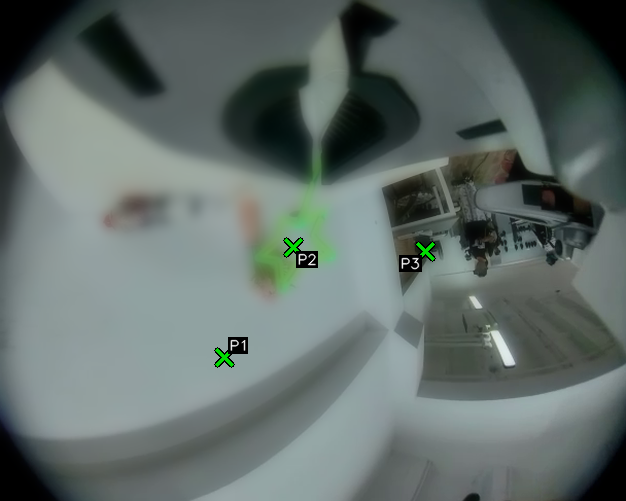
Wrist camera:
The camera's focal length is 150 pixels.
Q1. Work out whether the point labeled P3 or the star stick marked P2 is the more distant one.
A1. The point labeled P3.

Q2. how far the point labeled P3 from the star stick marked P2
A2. 281.3 centimeters.

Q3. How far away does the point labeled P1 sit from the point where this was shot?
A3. 36.3 centimeters.

